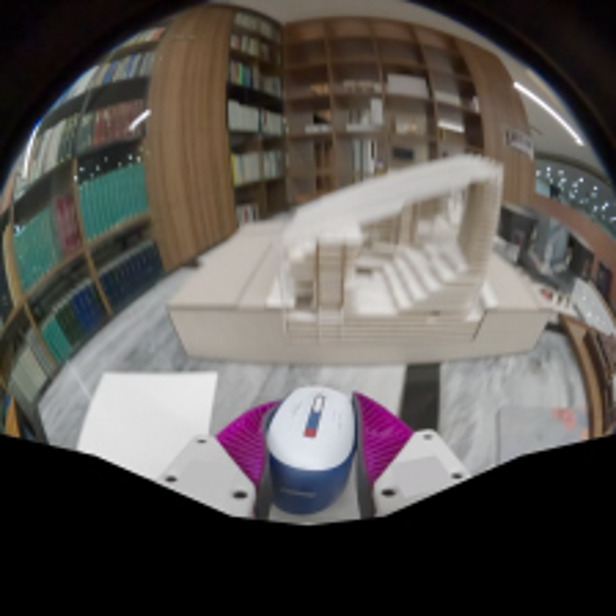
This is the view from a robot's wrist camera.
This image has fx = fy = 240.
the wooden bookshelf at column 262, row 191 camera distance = 215.9 centimeters.
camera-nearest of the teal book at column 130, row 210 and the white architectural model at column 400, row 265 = The white architectural model.
